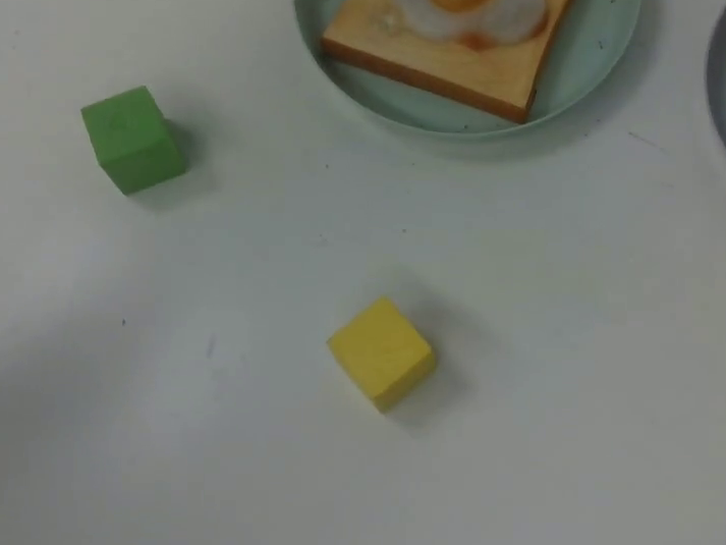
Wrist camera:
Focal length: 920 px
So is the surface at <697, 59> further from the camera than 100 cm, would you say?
No.
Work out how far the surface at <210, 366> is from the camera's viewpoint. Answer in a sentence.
The photo places the surface at <210, 366> at a depth of 47.4 cm.
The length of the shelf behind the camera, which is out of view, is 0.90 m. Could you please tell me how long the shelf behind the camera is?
The shelf behind the camera is 0.90 m long.
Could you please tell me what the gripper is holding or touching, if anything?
Nothing that can be seen.
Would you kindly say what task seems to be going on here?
No action is clearly under way, but it may be a tabletop task of picking up or moving small objects.
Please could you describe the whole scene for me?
A pale, whitish surface is seen from above, with a green cube towards the upper left and a yellow cube near the middle. At the top, partly cut off, is a pale green plate holding what looks like a toy slice of toast with a fried egg on it. The edge of a grey object is just visible at the upper right.
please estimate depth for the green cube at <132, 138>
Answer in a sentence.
The z-distance from the camera to the green cube at <132, 138> is 47.4 cm.
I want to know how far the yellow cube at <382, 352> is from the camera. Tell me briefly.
The depth of the yellow cube at <382, 352> is 42.9 cm.
